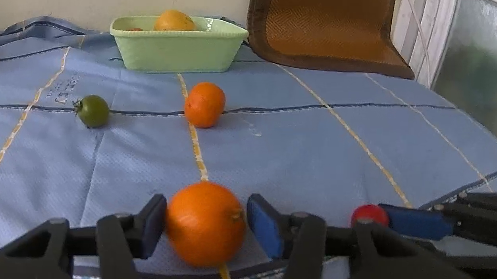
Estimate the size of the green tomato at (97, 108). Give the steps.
Real size ~ 2.6 cm
Opposite edges: (80, 120), (107, 102)
Size in the image = sqrt((107 - 80)**2 + (120 - 102)**2) = 32 px
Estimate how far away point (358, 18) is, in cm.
54.5
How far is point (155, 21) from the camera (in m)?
0.46
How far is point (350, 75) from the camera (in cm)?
42.5
